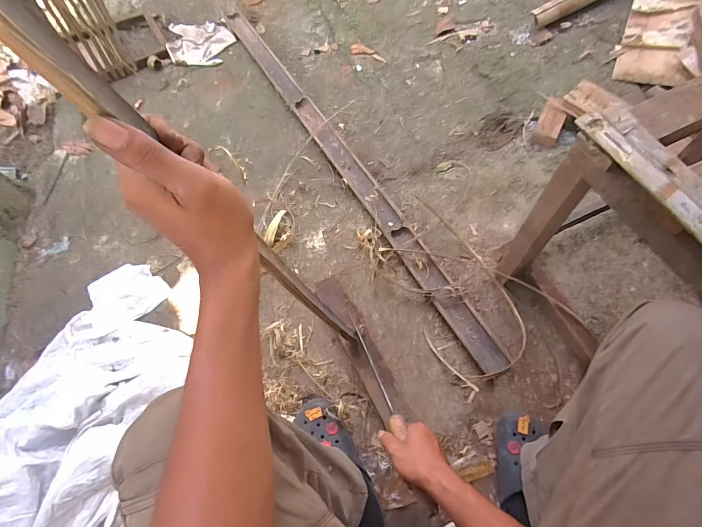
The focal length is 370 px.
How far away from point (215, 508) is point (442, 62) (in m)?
1.30

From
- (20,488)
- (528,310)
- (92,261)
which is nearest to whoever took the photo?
(20,488)

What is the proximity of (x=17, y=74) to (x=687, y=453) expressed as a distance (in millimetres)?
1891

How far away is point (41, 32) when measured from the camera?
17.9 cm

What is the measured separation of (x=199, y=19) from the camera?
1.38 metres

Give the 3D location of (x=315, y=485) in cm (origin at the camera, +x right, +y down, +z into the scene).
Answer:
(-4.0, 25.4, 43.0)

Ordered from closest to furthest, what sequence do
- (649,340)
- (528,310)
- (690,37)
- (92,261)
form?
(649,340), (528,310), (92,261), (690,37)

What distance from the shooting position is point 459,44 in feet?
3.96

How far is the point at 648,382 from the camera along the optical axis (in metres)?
0.37

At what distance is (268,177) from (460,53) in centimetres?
75.8

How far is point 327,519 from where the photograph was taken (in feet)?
1.12

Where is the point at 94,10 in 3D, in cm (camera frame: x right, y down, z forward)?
(-74.7, -74.0, 109.8)

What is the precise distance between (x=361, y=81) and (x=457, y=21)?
446 mm

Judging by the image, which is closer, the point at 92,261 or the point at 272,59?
the point at 92,261

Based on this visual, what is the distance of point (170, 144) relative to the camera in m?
0.25

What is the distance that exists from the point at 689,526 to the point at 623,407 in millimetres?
102

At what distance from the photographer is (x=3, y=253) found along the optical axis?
3.104 feet

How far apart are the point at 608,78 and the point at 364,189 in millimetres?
851

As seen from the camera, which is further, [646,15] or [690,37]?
[646,15]

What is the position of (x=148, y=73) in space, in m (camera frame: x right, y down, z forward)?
(-0.679, -0.639, 1.259)

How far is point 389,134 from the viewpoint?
1.06 meters

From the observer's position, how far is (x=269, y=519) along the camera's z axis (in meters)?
0.26

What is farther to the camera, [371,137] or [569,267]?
[371,137]
